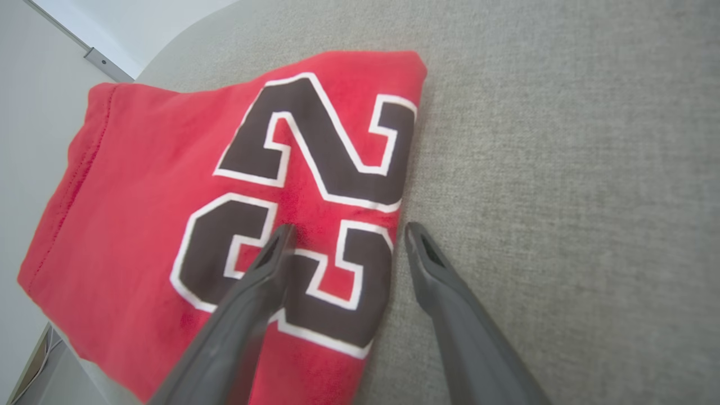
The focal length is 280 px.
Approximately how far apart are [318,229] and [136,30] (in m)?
0.981

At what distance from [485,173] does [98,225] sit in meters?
0.197

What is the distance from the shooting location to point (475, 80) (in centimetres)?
11.0

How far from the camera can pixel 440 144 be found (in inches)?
4.16

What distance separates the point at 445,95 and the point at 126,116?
0.631 feet

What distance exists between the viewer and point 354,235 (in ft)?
0.316

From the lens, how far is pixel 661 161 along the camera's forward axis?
7.3cm

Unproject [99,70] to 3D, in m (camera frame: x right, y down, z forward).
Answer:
(-0.772, -0.392, 0.783)

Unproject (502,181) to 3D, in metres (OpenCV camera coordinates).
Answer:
(0.047, -0.007, 0.090)

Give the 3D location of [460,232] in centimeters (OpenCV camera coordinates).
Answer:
(3.3, 1.0, 9.0)

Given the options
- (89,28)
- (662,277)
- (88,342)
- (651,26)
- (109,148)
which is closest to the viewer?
(662,277)

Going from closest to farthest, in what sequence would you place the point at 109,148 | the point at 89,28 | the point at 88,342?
1. the point at 88,342
2. the point at 109,148
3. the point at 89,28

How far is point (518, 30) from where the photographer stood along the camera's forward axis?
0.110 m

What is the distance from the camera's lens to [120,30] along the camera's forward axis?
73.8 cm

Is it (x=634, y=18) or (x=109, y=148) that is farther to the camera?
(x=109, y=148)

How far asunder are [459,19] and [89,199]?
0.226m

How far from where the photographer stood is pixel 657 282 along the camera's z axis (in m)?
0.064

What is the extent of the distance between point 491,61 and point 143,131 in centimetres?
19.2

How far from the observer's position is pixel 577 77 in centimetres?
9.2

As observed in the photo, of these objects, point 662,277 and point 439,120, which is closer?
point 662,277

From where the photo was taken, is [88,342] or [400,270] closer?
[400,270]

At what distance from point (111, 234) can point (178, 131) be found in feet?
0.214

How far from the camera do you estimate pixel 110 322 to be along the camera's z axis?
0.125 m
